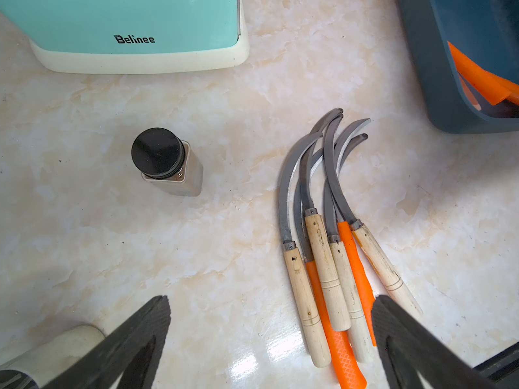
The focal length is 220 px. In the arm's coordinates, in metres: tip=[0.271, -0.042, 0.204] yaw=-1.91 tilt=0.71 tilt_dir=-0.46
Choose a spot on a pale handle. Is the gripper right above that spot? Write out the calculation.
Pale handle: pixel (327, 270)
Where the gripper would land: (253, 265)
Error right in the image ≈ 0.088 m
Error up in the image ≈ -0.005 m
Image right, in the arm's axes = (cos(yaw), sin(yaw)) = (cos(-1.91), sin(-1.91)) = (-0.333, -0.943)
Image up, in the arm's axes = (-sin(yaw), cos(yaw)) = (0.943, -0.333)
Move = error right × image right + error up × image up = 0.088 × (-0.333, -0.943) + (-0.005) × (0.943, -0.333) = (-0.034, -0.081) m
Goal = tip + move = (0.271, -0.042) + (-0.034, -0.081) = (0.237, -0.123) m
Length of the move = √((-0.034)² + (-0.081)²) = 0.088 m
Lined up (within 0.02 m)? 0.088 ≥ 0.02, so no
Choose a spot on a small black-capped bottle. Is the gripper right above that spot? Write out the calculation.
Small black-capped bottle: pixel (167, 162)
Where the gripper would land: (253, 265)
Error right in the image ≈ -0.081 m
Error up in the image ≈ 0.090 m
Image right, in the arm's axes = (cos(yaw), sin(yaw)) = (cos(-1.91), sin(-1.91)) = (-0.333, -0.943)
Image up, in the arm's axes = (-sin(yaw), cos(yaw)) = (0.943, -0.333)
Move = error right × image right + error up × image up = -0.081 × (-0.333, -0.943) + 0.090 × (0.943, -0.333) = (0.112, 0.046) m
Goal = tip + move = (0.271, -0.042) + (0.112, 0.046) = (0.383, 0.004) m
Length of the move = √(0.112² + 0.046²) = 0.121 m
Lined up (within 0.02 m)? 0.121 ≥ 0.02, so no
